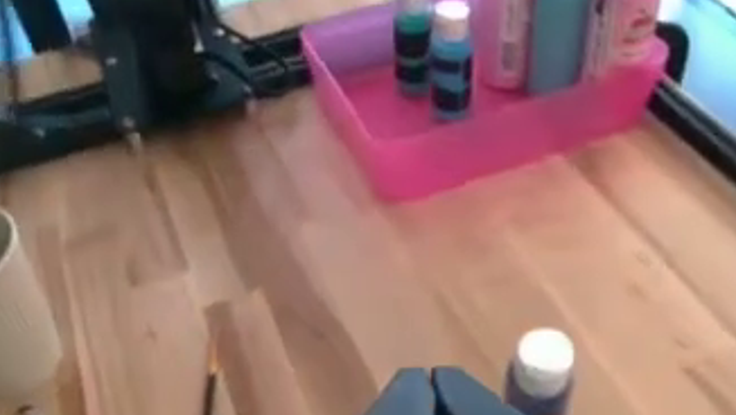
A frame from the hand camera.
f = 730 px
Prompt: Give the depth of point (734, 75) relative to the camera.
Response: 2074 millimeters

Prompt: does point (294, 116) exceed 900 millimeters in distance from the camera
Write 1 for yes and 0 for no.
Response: 0

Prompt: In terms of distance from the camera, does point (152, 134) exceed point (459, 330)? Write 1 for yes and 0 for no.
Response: 1

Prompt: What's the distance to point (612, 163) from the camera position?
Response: 587 millimeters

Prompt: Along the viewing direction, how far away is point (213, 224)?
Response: 567 millimeters

